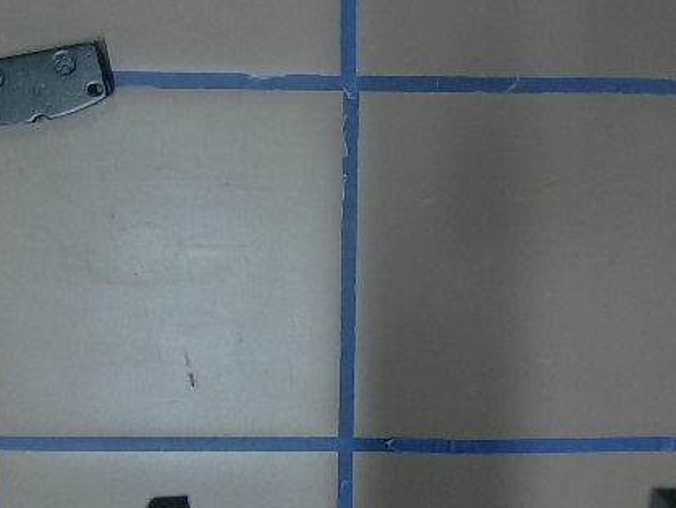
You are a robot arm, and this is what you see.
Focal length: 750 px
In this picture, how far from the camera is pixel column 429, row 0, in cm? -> 46.3 centimeters, roughly.
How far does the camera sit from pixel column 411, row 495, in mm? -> Its depth is about 511 millimeters.
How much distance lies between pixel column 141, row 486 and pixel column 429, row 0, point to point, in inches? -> roughly 14.5 inches
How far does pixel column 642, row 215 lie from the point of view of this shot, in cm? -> Looks like 48.2 centimeters.
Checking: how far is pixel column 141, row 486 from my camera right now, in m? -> 0.511 meters.
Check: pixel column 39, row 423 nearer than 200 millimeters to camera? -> no
